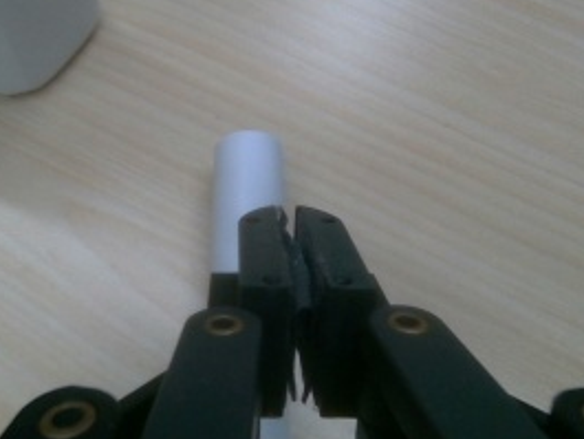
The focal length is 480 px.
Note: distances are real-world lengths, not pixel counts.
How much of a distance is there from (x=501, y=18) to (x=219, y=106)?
16.7 cm

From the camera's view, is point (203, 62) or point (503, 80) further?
point (503, 80)

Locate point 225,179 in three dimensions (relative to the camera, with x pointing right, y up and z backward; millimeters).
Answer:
(-24, 14, -169)

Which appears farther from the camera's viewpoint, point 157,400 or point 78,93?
point 78,93

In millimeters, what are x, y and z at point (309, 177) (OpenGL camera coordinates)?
(7, 18, -202)

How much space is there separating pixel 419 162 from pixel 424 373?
16.5cm

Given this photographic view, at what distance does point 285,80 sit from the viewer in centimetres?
22.1

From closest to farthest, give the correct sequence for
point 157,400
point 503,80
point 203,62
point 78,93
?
point 157,400 < point 78,93 < point 203,62 < point 503,80

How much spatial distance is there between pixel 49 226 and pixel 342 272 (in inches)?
5.19

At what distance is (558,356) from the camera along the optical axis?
191mm

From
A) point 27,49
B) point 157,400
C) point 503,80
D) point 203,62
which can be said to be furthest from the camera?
point 503,80

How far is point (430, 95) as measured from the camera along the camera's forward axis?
9.26 inches

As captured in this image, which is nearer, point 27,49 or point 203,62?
point 27,49

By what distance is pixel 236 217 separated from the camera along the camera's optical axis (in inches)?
6.37

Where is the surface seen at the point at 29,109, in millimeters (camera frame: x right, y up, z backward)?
(-109, 46, -187)

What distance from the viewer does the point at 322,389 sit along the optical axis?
0.263 feet

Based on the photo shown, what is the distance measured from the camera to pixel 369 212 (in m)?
0.201

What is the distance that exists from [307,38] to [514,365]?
0.168m

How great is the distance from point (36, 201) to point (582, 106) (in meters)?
0.258

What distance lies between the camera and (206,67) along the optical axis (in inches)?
8.47

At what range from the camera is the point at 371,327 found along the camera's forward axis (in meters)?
0.073

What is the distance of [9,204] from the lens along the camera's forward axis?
0.169 meters

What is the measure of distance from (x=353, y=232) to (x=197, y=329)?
132 mm
